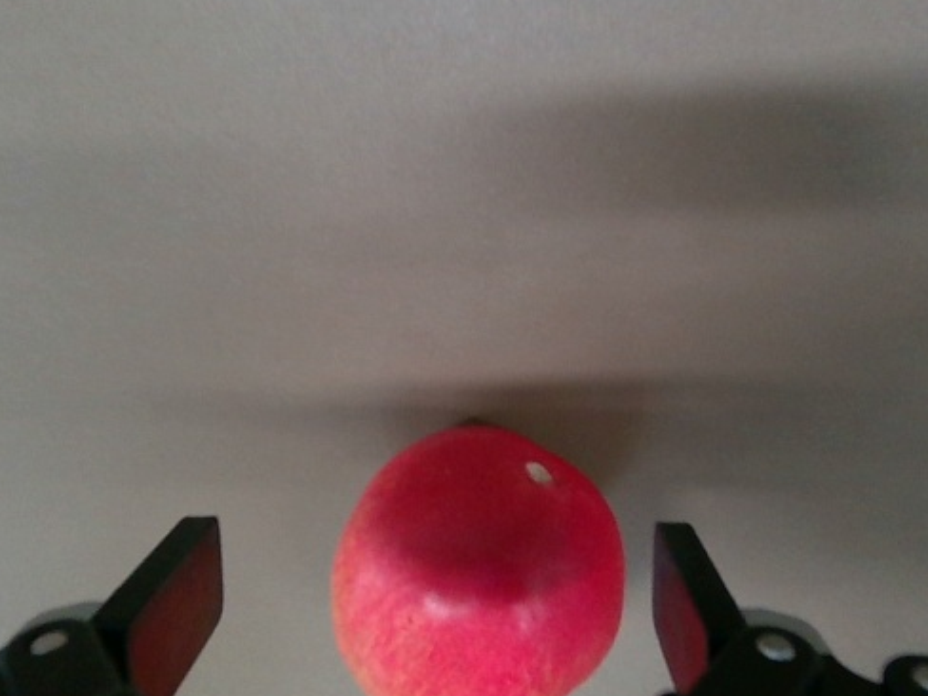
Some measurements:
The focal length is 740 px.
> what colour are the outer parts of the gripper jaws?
they're black.
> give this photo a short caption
fruit between open gripper jaws
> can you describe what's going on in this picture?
a round, shiny fruit that looks like an apple sits on a plain, pale surface, partly cut off by the bottom of the frame. the two dark jaws of a gripper are open on either side of it. soft shadows fall across the surface behind it.
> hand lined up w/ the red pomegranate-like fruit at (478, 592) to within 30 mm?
yes
